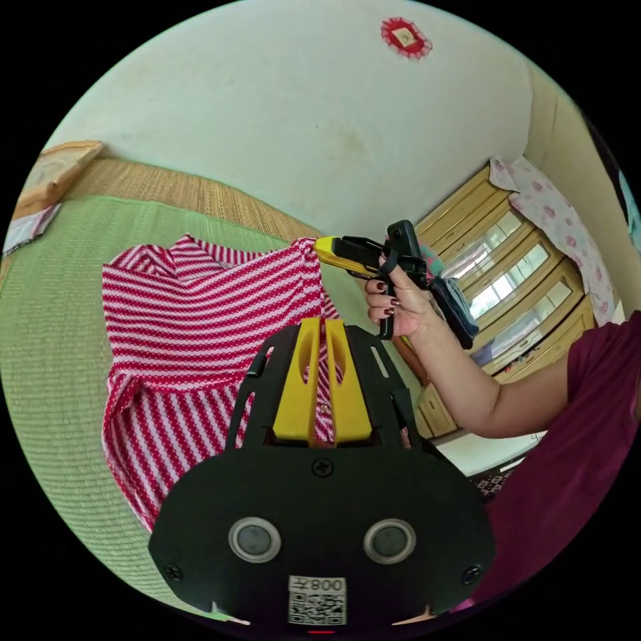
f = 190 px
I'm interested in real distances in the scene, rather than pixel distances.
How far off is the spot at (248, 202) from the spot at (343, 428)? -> Around 95.0cm, point to point.
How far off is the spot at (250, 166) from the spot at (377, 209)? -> Around 108.8cm, point to point.
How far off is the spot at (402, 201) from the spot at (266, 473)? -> Around 191.2cm, point to point.
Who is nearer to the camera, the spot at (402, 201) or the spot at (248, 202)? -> The spot at (248, 202) is the nearer one.
